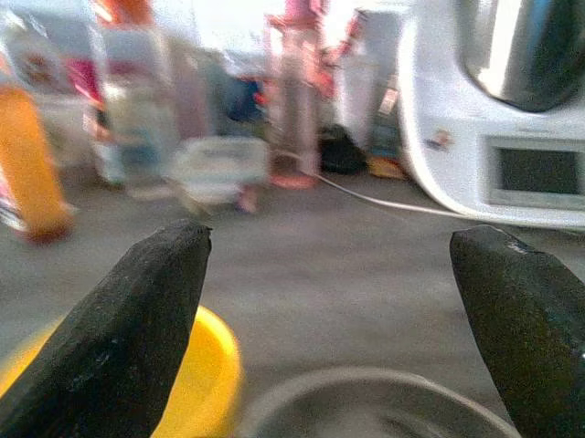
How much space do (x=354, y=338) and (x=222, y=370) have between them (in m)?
0.12

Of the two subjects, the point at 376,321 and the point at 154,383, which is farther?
the point at 376,321

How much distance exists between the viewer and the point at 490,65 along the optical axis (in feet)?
1.49

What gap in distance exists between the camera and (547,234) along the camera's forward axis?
16.53 inches

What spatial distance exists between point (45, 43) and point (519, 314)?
2.249 feet

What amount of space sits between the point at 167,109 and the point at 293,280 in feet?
0.92

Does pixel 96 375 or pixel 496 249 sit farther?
pixel 496 249

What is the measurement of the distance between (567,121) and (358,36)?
12.86 inches

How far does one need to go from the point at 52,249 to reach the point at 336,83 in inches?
17.35

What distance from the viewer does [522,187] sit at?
0.41m

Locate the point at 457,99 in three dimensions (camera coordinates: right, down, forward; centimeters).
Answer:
(20.5, -14.4, 45.8)

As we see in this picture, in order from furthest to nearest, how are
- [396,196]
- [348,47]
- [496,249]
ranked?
[348,47] → [396,196] → [496,249]

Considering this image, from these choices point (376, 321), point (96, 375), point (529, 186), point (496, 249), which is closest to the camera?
point (96, 375)

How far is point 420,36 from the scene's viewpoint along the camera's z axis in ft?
1.57

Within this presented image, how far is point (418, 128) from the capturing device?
445 mm

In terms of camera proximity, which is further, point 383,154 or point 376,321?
point 383,154

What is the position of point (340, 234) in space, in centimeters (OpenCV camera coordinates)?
(5.3, 2.1, 41.3)

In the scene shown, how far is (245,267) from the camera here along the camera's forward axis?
35.0 centimetres

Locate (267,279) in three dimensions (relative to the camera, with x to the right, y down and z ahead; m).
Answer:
(-0.023, 0.058, 0.334)

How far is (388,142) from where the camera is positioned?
636mm

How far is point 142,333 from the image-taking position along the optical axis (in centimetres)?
6.3

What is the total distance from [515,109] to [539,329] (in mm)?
465

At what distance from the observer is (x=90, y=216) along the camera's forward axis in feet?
1.45
